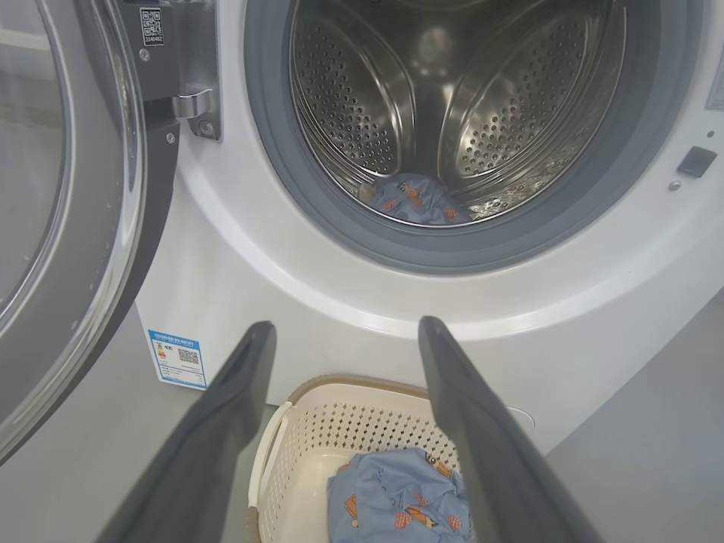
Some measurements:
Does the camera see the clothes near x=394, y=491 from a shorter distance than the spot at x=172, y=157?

No

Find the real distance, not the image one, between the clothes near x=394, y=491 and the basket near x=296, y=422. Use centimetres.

~15.2 cm

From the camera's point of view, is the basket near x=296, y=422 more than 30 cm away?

Yes

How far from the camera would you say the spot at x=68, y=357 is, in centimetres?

~15.2 cm

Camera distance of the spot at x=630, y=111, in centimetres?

~27.8 cm

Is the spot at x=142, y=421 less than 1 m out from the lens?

Yes

